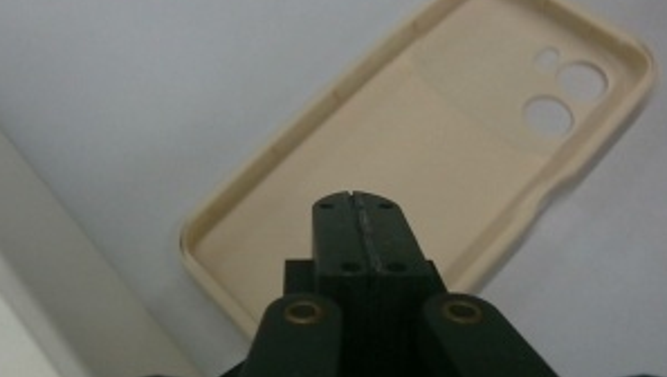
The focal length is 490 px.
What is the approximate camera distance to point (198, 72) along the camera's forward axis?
198 mm

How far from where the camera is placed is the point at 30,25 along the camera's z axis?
0.212m

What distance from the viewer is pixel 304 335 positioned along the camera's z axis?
6.4cm

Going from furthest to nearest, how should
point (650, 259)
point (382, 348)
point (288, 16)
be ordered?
point (288, 16) → point (650, 259) → point (382, 348)

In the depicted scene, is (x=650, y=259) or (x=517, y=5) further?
(x=517, y=5)

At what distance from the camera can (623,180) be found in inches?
6.79

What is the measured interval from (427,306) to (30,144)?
17.9 cm

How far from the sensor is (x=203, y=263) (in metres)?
0.164

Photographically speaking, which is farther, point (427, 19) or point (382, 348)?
point (427, 19)

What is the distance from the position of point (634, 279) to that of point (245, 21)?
175 millimetres

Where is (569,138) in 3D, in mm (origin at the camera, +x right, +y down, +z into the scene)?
(85, -18, 179)

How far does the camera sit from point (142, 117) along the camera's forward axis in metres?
0.190

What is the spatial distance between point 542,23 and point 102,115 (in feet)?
0.591

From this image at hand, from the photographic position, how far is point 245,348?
153mm

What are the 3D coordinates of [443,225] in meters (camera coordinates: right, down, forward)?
(0.037, 0.013, 0.168)

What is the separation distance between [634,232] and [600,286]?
0.076 feet

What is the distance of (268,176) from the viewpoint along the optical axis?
6.97 inches

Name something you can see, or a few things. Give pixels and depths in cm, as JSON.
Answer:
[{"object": "case", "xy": [466, 133], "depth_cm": 18.2}]
